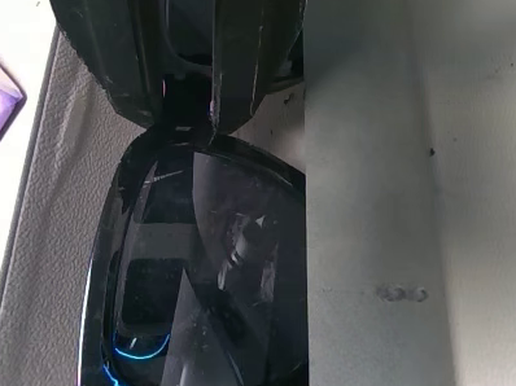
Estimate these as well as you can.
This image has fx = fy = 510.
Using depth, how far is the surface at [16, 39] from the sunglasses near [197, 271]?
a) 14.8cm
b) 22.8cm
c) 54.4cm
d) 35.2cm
b
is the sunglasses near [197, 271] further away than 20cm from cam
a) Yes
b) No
b
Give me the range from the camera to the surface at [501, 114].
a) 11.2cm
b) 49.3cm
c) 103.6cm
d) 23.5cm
a
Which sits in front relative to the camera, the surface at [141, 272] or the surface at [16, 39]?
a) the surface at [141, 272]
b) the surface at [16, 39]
a
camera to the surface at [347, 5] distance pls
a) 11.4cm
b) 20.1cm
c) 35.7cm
a
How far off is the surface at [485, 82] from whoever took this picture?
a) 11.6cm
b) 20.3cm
a
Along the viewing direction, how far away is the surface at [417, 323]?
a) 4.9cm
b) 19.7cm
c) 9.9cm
c
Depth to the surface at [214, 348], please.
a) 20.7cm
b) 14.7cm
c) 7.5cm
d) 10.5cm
d
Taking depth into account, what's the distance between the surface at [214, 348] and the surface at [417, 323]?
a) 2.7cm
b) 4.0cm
b
